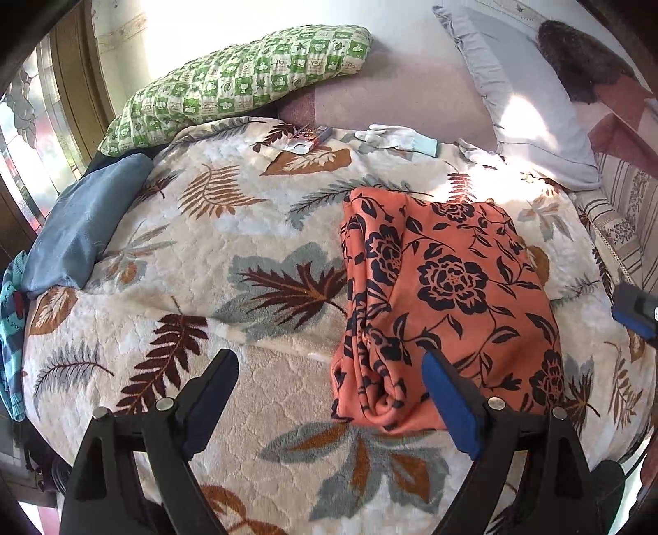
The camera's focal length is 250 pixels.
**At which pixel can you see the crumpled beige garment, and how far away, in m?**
The camera can't see the crumpled beige garment from here.

**Where in the image can you see a pink pillow?**
395,95

**Can the camera see the green checked pillow right now? (Y/N)**
Y.

**Depth-wise, the leaf-patterned blanket @ 214,255 or point 469,156: which comes first?**
The leaf-patterned blanket @ 214,255 is closest.

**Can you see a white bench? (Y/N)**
N.

**Point to the small packet, then give the depth in m.**
309,138, 0.447 m

**Camera-to-point 209,126 range (m)?**
0.447 m from the camera.

